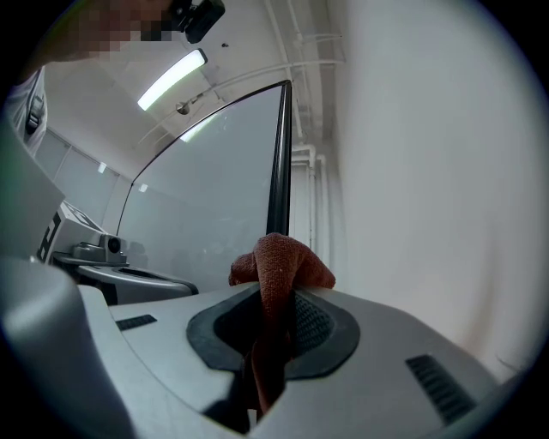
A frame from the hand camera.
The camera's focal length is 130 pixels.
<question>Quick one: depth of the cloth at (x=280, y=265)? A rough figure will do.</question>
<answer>About 3 in.</answer>
